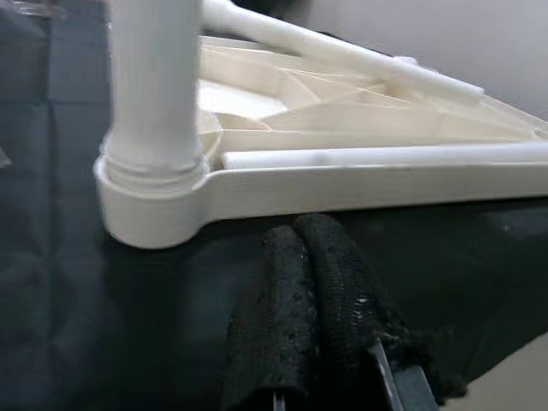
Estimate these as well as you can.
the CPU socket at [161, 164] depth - Not in view
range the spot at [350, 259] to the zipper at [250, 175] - Zipper not visible
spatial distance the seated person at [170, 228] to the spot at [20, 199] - Not visible
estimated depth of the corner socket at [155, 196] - 6.6 inches
